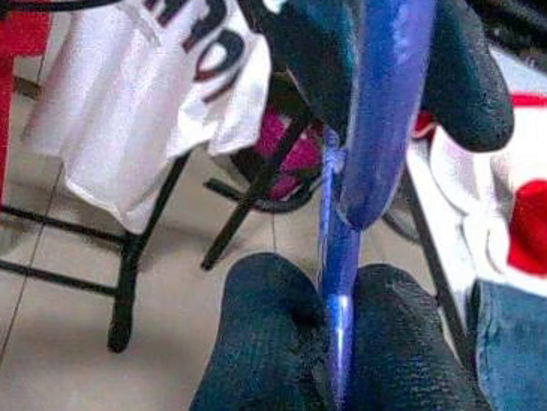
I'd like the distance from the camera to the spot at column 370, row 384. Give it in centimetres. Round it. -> 7 cm
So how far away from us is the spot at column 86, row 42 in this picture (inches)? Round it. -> 35 in
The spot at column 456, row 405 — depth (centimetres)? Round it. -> 6 cm
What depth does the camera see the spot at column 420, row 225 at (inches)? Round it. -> 22 in
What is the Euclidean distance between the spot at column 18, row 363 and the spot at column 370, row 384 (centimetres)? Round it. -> 98 cm
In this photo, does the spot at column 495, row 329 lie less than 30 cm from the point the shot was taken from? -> nope
